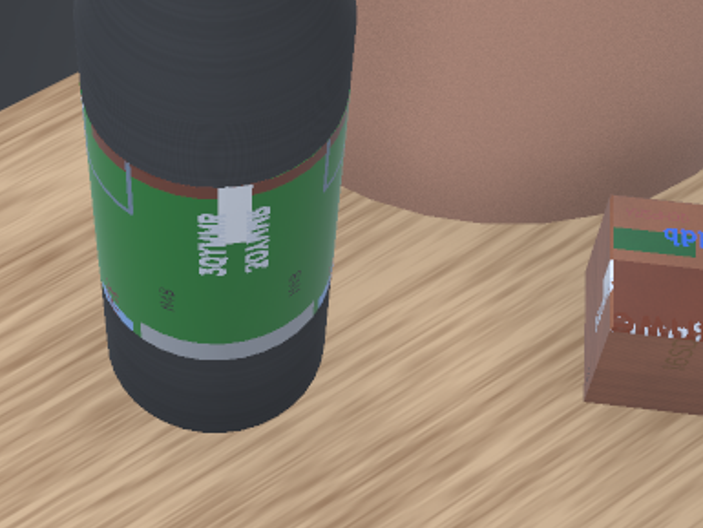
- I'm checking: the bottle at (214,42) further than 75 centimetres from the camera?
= No.
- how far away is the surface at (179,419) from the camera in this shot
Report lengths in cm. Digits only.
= 46.2
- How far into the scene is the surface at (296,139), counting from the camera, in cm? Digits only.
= 36.5
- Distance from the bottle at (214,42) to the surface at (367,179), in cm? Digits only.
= 16.8
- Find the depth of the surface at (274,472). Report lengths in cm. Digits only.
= 46.2
